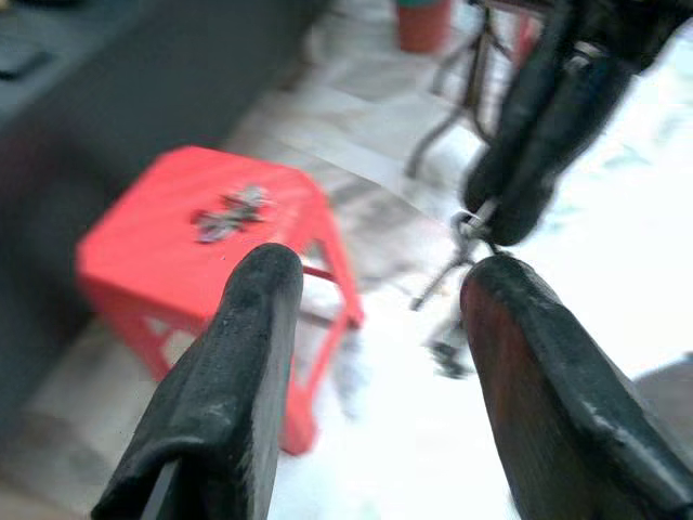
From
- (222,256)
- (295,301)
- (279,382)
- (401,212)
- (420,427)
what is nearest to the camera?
(279,382)

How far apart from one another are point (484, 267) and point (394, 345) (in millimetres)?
862

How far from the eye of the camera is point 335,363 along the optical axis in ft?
3.039

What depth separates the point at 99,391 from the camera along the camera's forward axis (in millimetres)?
941

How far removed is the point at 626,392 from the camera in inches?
2.30

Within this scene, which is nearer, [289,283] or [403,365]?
[289,283]

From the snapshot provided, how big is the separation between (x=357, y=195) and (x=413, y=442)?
0.649 metres

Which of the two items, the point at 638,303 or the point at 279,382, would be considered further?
the point at 638,303

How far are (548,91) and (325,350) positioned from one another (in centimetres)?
73.7

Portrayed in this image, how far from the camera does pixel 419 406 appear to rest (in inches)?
33.75

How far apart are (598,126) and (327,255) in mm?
601

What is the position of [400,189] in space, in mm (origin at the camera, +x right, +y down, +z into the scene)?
(136, -187, 1208)

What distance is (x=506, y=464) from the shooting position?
80 millimetres

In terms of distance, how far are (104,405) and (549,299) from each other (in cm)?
105.1

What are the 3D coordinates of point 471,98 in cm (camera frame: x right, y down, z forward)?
(27.9, -36.6, 101.6)

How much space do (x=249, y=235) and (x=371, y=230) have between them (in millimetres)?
583

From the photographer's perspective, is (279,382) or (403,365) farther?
(403,365)

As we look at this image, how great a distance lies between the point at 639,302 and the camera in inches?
37.08

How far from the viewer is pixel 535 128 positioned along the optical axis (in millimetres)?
128

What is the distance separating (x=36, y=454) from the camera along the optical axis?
877 millimetres

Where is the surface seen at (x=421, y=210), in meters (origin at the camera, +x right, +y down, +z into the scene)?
(0.186, -0.122, 1.152)

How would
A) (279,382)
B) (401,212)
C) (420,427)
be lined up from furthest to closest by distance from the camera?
(401,212), (420,427), (279,382)

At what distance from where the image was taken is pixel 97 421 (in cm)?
90.4
